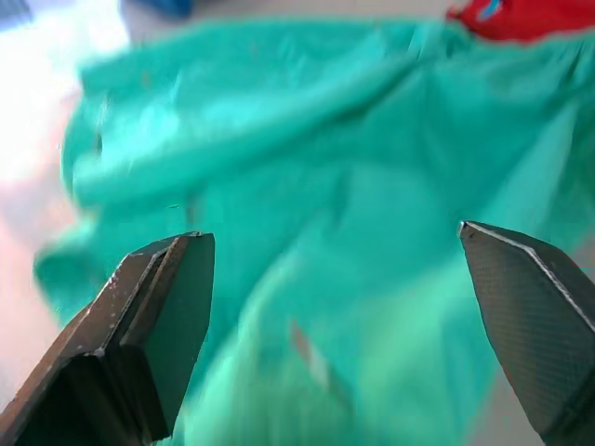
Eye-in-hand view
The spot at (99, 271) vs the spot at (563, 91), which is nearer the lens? Looking at the spot at (99, 271) and the spot at (563, 91), the camera sits closer to the spot at (99, 271).
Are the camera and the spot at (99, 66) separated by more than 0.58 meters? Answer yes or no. no
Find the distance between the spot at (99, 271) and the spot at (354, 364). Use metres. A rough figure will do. The 3D distance between the spot at (99, 271) and the spot at (354, 364) comes to 0.14 meters.
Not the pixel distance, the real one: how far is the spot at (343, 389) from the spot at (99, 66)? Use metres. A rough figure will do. Taking depth into account, the spot at (343, 389) and the spot at (99, 66) are 0.28 meters apart.
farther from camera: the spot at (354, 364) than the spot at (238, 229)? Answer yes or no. no
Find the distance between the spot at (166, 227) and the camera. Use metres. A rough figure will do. The range from the camera to the spot at (166, 227) is 0.21 meters.
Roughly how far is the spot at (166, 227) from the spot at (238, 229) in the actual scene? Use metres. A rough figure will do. In the real scene, the spot at (166, 227) and the spot at (238, 229) are separated by 0.04 meters, point to point.
